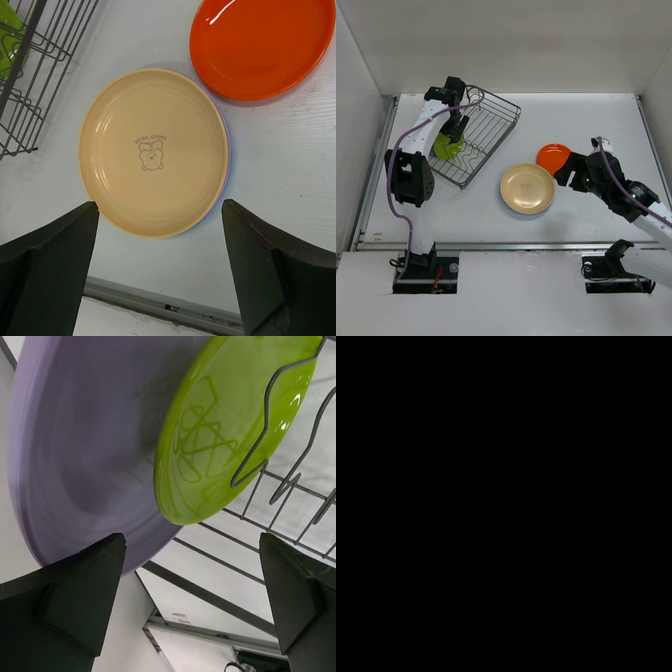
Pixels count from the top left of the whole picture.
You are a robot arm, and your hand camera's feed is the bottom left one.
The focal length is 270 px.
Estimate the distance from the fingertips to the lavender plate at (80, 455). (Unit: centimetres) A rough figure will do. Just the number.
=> 7
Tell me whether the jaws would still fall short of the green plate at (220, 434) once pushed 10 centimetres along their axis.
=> no
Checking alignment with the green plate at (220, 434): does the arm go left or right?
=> right
